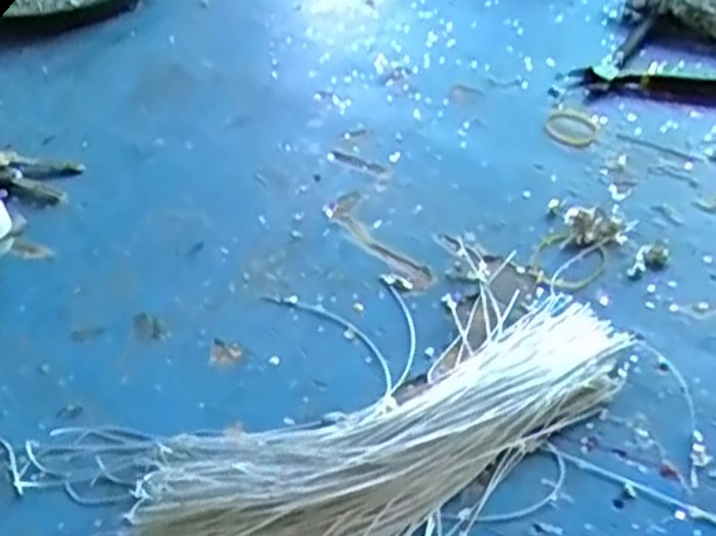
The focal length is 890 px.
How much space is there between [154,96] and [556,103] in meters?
0.300

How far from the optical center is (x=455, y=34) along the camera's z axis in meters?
0.749

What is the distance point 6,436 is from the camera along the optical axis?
414mm

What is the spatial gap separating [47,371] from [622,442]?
0.933 feet

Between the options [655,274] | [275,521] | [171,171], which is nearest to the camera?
[275,521]

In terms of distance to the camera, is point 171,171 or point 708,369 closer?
point 708,369

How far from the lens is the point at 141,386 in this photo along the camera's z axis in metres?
0.441

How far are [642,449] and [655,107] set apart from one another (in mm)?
320

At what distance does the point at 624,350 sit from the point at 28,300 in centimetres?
32.3

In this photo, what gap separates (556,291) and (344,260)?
4.75 inches

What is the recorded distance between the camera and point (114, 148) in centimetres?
61.2

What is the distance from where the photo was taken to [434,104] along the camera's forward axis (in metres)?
0.661

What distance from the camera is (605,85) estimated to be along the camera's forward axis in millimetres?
671

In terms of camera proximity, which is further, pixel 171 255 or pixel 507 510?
pixel 171 255

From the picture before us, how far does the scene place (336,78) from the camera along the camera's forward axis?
0.684 m

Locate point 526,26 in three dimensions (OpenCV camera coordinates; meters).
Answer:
(0.145, -0.208, 0.768)

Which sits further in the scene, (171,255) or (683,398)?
(171,255)

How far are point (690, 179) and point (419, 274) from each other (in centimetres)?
20.5

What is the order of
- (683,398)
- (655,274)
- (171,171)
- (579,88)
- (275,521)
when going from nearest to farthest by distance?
1. (275,521)
2. (683,398)
3. (655,274)
4. (171,171)
5. (579,88)

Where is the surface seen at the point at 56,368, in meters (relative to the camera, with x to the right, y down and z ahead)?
(-0.154, 0.051, 0.448)

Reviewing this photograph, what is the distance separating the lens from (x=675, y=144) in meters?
0.611

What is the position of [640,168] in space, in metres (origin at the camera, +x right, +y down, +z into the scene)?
(0.184, -0.065, 0.583)

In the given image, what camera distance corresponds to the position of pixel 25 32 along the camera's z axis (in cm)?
75.0
